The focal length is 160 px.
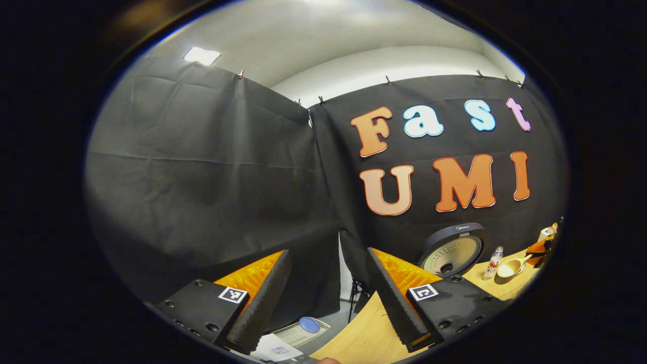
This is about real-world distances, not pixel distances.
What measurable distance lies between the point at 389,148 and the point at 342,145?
0.35 m

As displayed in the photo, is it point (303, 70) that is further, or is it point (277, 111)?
point (303, 70)

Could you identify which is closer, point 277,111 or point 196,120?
point 196,120

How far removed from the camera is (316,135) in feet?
4.03

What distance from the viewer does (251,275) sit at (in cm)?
9.3

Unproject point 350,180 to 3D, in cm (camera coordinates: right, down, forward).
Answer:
(18.5, -2.9, 111.9)

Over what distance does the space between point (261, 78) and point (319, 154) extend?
1606 millimetres

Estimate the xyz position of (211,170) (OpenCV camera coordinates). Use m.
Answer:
(-0.388, -0.052, 0.462)

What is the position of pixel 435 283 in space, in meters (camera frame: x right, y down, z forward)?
(0.068, 0.069, 0.062)

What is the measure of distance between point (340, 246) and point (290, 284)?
0.56m

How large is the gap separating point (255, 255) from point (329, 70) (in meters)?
1.86

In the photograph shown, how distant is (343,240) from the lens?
1.14 metres

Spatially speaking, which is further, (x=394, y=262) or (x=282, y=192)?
(x=282, y=192)

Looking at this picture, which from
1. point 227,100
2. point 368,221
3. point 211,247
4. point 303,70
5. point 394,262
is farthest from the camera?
point 303,70

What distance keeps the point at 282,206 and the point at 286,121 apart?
611 millimetres

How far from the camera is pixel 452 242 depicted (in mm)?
299

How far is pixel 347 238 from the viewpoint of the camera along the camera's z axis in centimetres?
112.6

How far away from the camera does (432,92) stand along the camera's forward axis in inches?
26.83

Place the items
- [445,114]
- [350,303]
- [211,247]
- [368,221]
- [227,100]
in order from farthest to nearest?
[350,303] > [368,221] > [445,114] > [227,100] > [211,247]

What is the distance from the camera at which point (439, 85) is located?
2.084 ft

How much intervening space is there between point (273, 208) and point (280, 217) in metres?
0.06

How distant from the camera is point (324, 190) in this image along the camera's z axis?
1.14m

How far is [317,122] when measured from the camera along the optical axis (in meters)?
1.22
